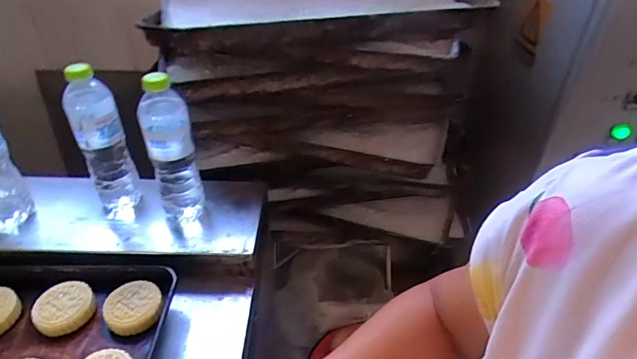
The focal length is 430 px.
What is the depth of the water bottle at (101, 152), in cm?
63.3
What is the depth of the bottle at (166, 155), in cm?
60.3
